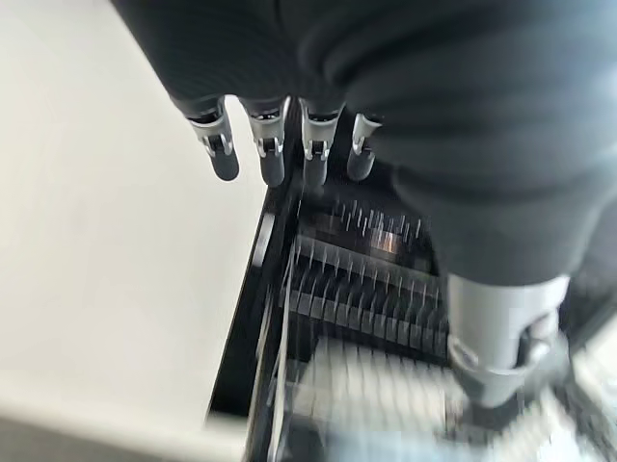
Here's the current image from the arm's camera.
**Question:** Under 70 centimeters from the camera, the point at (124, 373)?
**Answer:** Yes.

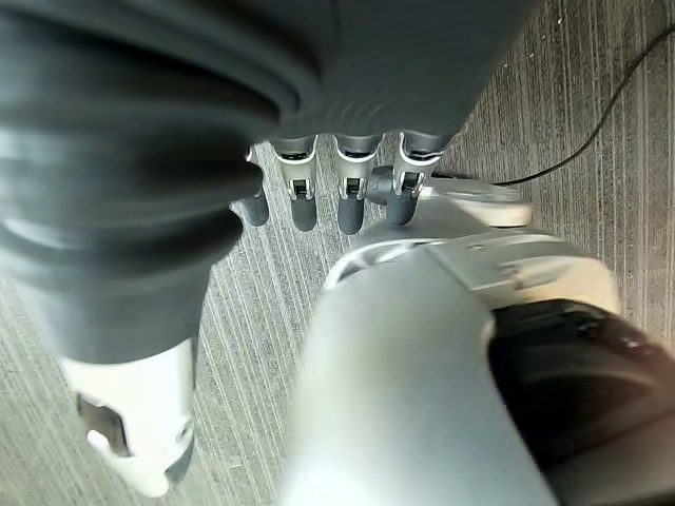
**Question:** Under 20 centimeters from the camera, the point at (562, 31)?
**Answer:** No.

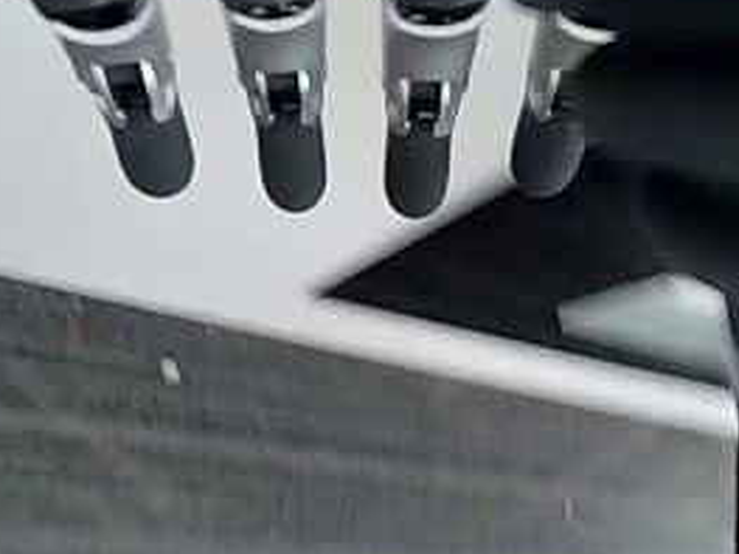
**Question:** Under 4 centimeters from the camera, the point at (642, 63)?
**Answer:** No.

